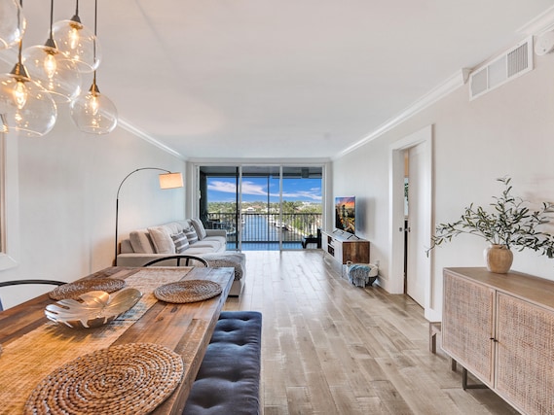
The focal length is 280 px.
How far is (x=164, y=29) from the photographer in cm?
180

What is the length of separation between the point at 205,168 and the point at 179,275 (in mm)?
6085

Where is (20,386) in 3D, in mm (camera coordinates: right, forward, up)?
(-674, 714, -471)

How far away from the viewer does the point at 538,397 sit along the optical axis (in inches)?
55.3

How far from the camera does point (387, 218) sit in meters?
4.10

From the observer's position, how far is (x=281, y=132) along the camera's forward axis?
4566 mm

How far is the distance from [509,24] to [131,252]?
434cm

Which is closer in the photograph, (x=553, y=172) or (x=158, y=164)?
(x=553, y=172)

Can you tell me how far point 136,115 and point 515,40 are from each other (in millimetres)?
3808

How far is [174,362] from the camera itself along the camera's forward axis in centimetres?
84

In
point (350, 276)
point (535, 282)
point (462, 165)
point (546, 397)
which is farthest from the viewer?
point (350, 276)

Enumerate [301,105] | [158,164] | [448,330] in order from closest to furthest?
[448,330] < [301,105] < [158,164]

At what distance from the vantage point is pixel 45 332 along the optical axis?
1.02 m

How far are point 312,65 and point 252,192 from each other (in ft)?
17.7

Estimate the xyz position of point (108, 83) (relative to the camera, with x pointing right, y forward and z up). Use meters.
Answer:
(-1.58, 2.58, 1.17)

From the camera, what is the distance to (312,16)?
1.71 meters

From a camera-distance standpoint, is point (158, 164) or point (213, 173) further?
point (213, 173)

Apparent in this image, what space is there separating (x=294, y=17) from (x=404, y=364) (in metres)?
2.61

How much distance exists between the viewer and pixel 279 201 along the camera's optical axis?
24.6ft

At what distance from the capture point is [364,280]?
4309 mm

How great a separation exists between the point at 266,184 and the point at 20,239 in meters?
5.74

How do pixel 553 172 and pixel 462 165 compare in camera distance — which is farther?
pixel 462 165

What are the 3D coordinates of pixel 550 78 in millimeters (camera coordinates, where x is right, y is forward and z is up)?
(1656, 1789, 786)
